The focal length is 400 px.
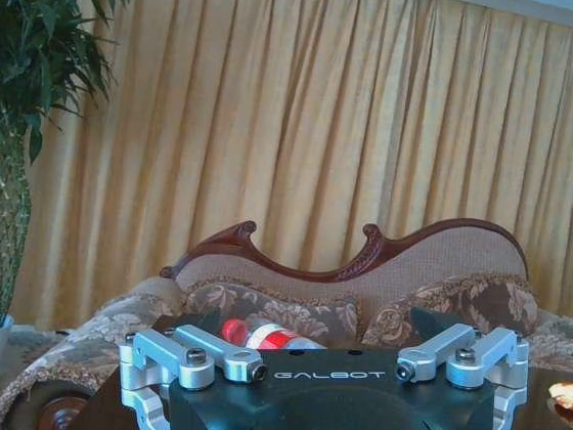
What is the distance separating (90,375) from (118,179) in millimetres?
1590

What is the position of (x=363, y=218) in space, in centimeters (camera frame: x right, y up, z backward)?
(44.5, -2.1, -232.0)

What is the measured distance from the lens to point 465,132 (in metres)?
2.428

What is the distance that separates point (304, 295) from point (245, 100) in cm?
119.4

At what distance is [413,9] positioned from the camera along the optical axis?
233.3 cm

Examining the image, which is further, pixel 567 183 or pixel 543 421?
pixel 567 183

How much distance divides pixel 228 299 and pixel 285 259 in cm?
87.6

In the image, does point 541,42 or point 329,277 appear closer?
point 329,277

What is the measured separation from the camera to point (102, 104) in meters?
2.201

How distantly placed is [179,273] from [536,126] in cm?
227.5

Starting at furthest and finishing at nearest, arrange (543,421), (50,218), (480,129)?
(480,129), (50,218), (543,421)

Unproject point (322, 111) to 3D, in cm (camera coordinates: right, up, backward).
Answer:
(20.8, 59.6, -232.1)

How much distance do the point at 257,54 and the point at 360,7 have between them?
0.658 metres

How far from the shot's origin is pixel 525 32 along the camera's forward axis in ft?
7.962

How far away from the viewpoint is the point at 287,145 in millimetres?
2318

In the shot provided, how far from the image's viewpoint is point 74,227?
7.278 feet

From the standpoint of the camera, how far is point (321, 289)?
5.700 ft

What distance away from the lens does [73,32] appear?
1577 mm

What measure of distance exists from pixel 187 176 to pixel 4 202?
898 mm

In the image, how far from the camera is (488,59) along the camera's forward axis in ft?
7.934

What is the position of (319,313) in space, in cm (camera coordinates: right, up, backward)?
(13.1, -39.0, -158.9)

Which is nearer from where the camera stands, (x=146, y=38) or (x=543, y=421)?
(x=543, y=421)

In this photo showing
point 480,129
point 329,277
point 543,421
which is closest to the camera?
point 543,421
